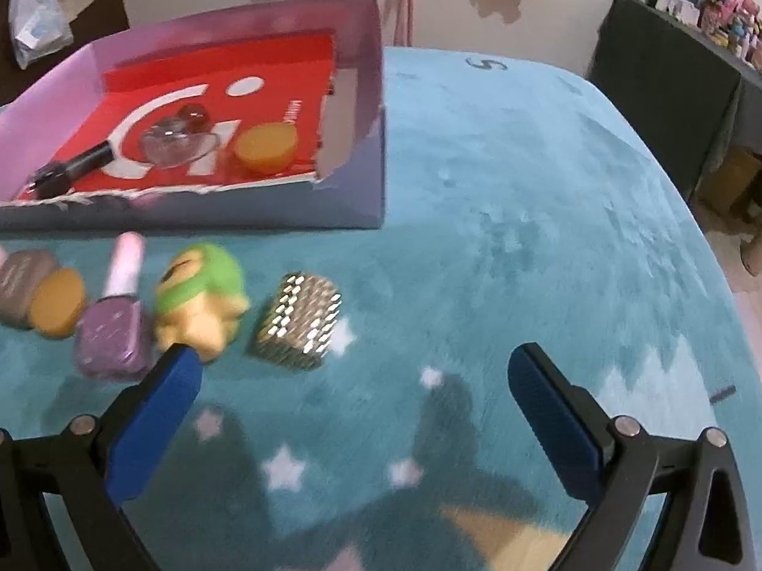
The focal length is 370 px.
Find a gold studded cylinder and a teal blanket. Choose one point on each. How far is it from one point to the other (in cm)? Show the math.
Gold studded cylinder: pixel (303, 312), depth ≈ 13.1 cm
Teal blanket: pixel (384, 478), depth ≈ 11.0 cm
Offset in the image plane ≈ 6.3 cm
Depth offset = 13.1 - 11.0 = 2.1 cm
Total distance = √(offset in the image plane² + depth offset²) = √(6.3² + 2.1²) = 6.6 cm
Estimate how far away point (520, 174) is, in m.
0.21
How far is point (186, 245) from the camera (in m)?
0.18
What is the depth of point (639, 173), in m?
0.21
